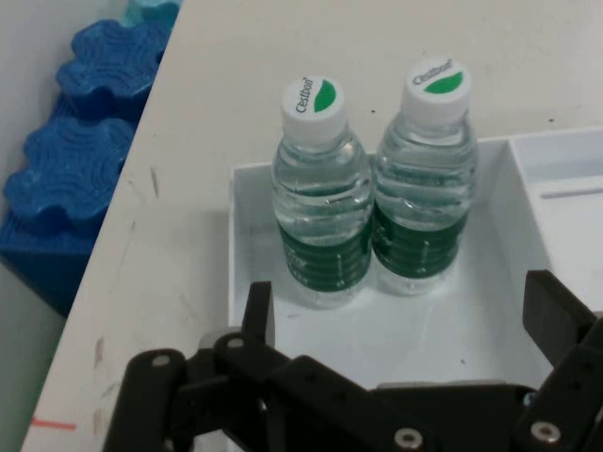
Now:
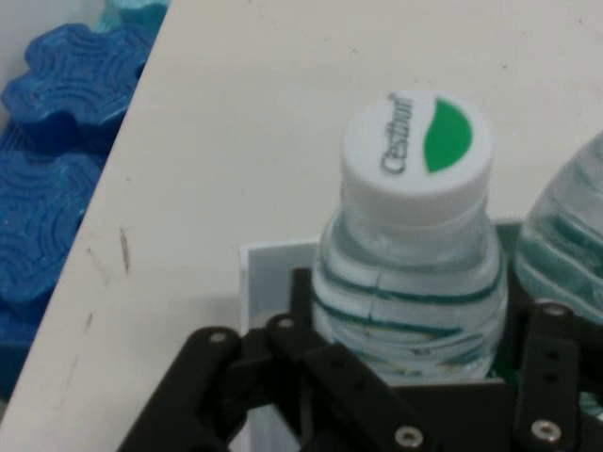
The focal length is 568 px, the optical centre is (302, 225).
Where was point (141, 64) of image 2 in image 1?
[161, 51]
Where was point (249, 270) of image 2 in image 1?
[234, 181]
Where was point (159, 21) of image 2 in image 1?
[173, 17]
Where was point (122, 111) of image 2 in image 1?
[148, 86]
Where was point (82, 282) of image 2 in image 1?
[127, 202]
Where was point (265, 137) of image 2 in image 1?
[251, 105]
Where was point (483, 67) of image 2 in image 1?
[412, 53]
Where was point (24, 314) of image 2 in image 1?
[82, 233]
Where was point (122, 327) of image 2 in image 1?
[154, 229]
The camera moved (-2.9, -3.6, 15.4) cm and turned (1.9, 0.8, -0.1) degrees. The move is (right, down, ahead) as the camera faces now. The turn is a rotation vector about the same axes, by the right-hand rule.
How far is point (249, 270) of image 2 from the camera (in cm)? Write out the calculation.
Same point in image 1: (234, 181)
Lens distortion: small
With the camera's turn undone = (234, 181) rotated by (-1.9, -0.8, 0.1) degrees = (226, 200)
Shift in y = 200 - 270 = -70 px
Pixels from centre = 200 - 225 = -25 px
Depth = (focal length * move down - pixels from centre * move ahead) / shift = (568 * (-3.6) - (-25) * 15.4) / (-70) = (-2044.8 - (-385)) / (-70) = -1659.8 / (-70) = 23.7 cm
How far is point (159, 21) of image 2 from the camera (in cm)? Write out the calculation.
Same point in image 1: (173, 17)
Lens distortion: small
With the camera's turn undone = (173, 17) rotated by (-1.9, -0.8, 0.1) degrees = (167, 37)
Shift in y = 37 - 21 = 16 px
Pixels from centre = 37 - 225 = -188 px
Depth = (focal length * move down - pixels from centre * move ahead) / shift = (568 * (-3.6) - (-188) * 15.4) / 16 = (-2044.8 - (-2895.2)) / 16 = 850.4 / 16 = 53.1 cm
